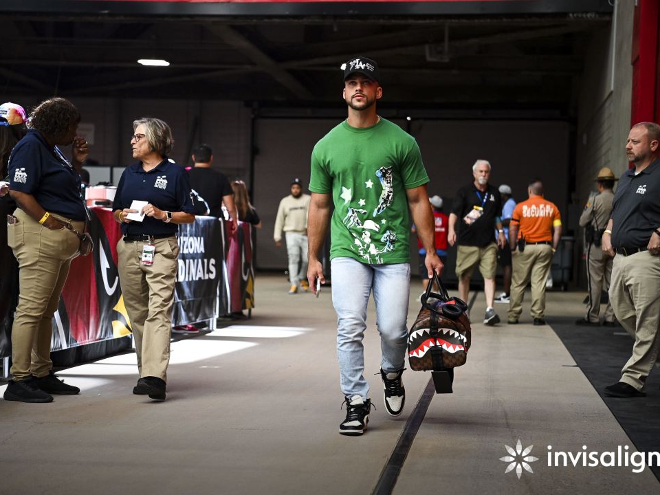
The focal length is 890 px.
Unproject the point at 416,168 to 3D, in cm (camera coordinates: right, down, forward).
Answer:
(45, -42, 469)

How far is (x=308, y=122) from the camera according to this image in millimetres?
25602

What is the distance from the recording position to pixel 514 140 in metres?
24.9

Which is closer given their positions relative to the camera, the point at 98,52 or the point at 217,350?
the point at 217,350

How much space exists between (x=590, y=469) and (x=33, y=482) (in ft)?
7.57

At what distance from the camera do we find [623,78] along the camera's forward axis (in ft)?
44.5

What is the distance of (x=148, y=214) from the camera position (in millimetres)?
5412

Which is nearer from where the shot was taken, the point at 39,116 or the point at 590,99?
the point at 39,116

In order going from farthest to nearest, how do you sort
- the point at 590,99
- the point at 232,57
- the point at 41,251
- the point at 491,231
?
the point at 232,57 > the point at 590,99 > the point at 491,231 > the point at 41,251

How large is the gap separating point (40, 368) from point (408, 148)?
2.69m

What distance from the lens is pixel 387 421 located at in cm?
486

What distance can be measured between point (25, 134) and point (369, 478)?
3.63 meters

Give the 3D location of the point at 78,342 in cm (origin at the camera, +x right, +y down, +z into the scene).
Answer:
(-191, 72, 670)

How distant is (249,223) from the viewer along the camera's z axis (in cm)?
1216

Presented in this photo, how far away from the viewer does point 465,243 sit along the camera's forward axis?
35.2ft

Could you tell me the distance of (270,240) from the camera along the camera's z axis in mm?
26017

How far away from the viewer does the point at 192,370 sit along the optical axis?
6.74 metres

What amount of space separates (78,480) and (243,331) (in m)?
6.03

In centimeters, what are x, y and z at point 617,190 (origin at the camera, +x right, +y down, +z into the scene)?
(192, -38, 595)

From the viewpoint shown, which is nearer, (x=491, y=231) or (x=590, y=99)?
(x=491, y=231)

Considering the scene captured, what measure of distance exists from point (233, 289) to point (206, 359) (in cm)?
340

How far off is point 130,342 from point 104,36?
1583cm

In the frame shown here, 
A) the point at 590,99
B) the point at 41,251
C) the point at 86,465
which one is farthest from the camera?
the point at 590,99
